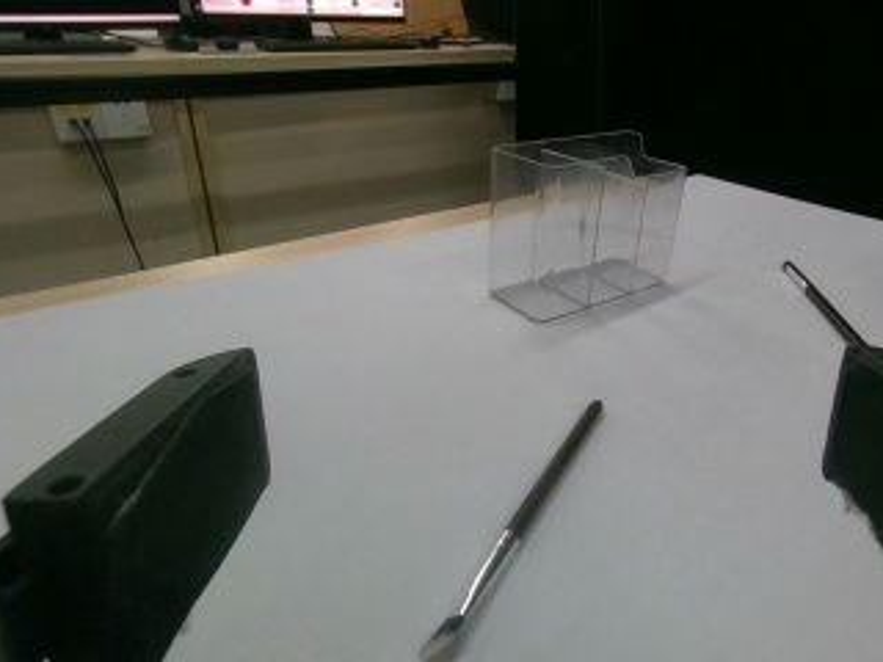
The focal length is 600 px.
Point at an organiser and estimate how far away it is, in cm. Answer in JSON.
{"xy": [586, 199], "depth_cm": 36.0}
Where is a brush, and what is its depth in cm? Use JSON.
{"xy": [509, 539], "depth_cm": 22.2}
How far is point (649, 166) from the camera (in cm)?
42.8
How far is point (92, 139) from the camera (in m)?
1.218
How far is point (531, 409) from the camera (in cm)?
30.1
